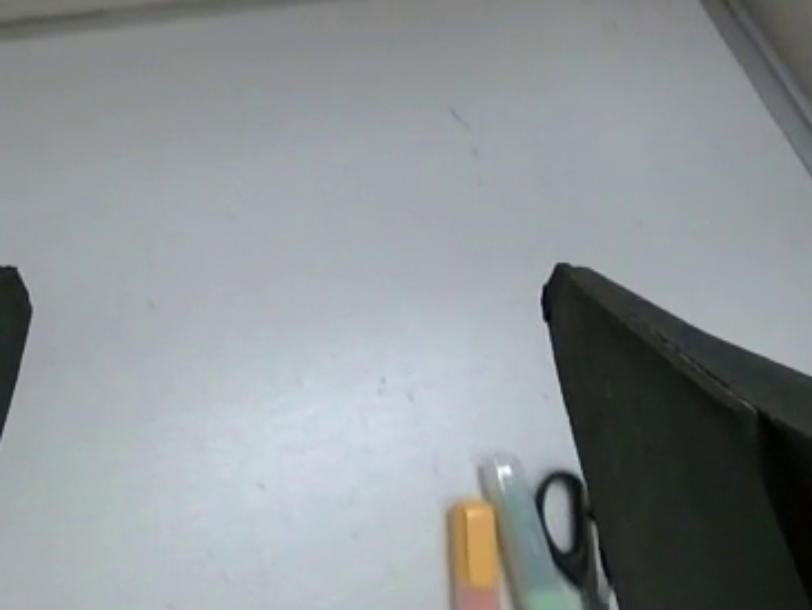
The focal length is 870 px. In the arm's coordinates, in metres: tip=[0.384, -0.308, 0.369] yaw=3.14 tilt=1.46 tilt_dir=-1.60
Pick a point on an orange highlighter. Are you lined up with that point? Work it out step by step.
Orange highlighter: pixel (474, 519)
Going straight down, the gripper lands at: (182, 589)
Error right in the picture ≈ 0.156 m
Error up in the picture ≈ 0.036 m
Picture right, in the arm's axes = (cos(yaw), sin(yaw)) = (cos(3.14), sin(3.14)) = (-1.000, 0.002)
Picture up, in the arm's axes = (-sin(yaw), cos(yaw)) = (-0.002, -1.000)
Move = error right · picture right + error up · picture up = 0.156 · (-1.000, 0.002) + 0.036 · (-0.002, -1.000) = (-0.156, -0.036) m
New position = tip + move = (0.384, -0.308) + (-0.156, -0.036) = (0.228, -0.344) m
Length of the move = √((-0.156)² + (-0.036)²) = 0.160 m
Lined up (within 0.02 m)? 0.160 ≥ 0.02, so no
